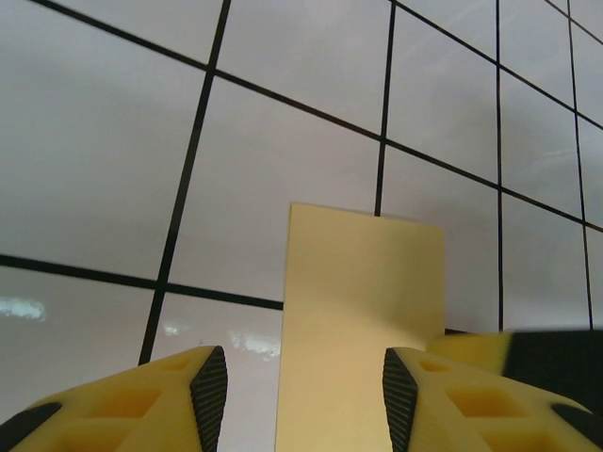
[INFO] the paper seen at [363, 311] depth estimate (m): 0.185
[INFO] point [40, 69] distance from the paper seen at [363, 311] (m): 0.171
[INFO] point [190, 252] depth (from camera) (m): 0.153
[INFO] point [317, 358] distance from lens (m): 0.169
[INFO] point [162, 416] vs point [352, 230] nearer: point [162, 416]
